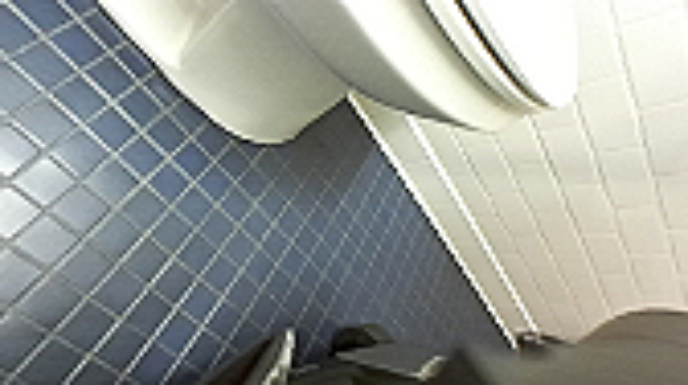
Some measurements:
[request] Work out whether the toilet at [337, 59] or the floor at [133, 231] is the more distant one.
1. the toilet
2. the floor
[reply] 2.
